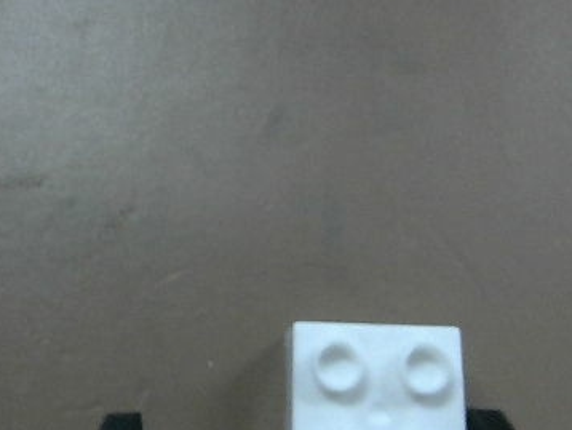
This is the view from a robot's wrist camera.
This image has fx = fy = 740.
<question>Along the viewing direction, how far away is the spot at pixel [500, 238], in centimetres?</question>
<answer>Approximately 16.9cm</answer>
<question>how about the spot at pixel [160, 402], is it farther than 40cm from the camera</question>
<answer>No</answer>
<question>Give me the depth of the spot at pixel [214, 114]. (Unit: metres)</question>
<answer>Approximately 0.172m</answer>
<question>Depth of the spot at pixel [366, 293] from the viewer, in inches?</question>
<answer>Approximately 6.5in</answer>
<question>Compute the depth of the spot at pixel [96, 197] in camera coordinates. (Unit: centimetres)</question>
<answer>Approximately 16.5cm</answer>
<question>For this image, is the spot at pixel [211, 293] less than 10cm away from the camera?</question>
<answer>No</answer>
